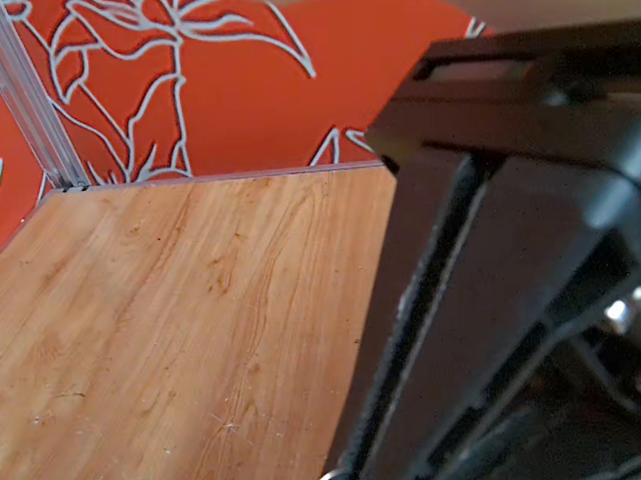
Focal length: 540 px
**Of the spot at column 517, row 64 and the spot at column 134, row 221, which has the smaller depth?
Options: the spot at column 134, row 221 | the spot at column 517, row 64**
the spot at column 517, row 64

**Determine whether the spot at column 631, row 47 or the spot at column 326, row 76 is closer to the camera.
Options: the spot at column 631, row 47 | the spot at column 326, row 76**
the spot at column 631, row 47

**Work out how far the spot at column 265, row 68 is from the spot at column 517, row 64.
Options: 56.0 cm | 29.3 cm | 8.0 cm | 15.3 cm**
56.0 cm

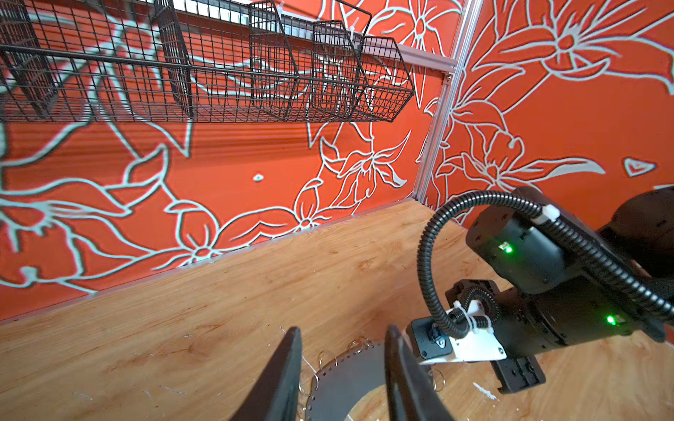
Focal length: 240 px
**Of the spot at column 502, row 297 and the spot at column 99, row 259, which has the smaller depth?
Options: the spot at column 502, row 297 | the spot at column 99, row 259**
the spot at column 502, row 297

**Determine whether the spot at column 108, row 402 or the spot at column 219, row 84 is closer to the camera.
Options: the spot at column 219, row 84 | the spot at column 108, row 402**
the spot at column 108, row 402

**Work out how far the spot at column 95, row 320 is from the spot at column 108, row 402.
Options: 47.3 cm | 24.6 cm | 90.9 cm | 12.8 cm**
12.8 cm

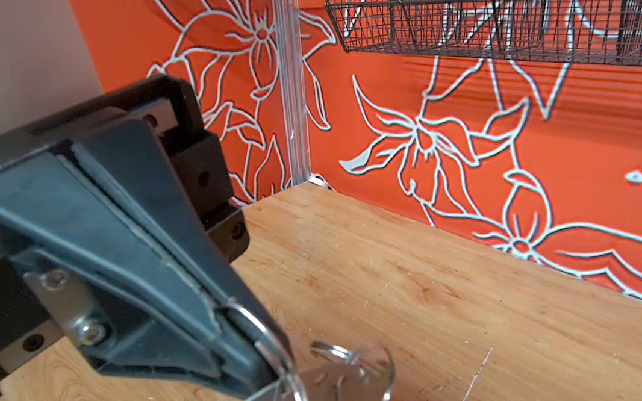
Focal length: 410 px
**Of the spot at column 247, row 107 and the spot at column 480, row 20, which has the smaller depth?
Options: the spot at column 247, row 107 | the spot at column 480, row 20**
the spot at column 480, row 20

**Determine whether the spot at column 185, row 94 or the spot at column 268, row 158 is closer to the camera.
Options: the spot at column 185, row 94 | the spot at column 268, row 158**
the spot at column 185, row 94

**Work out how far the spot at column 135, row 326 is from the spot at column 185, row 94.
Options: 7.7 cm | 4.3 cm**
7.7 cm

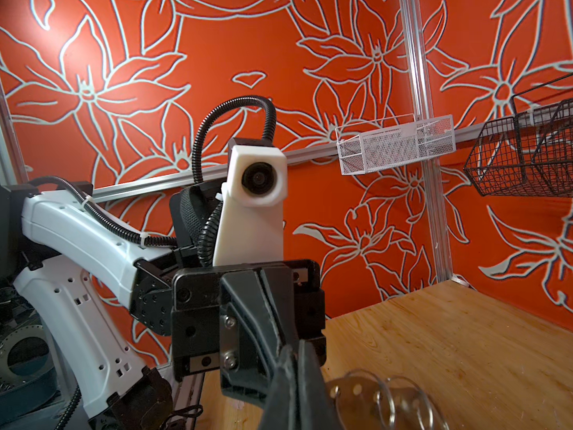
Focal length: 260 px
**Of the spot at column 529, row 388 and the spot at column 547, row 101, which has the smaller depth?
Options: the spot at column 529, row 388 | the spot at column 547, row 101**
the spot at column 529, row 388

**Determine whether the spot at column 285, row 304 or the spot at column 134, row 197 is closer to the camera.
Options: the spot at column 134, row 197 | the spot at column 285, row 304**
the spot at column 285, row 304

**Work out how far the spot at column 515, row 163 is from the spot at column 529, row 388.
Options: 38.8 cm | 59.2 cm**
38.8 cm

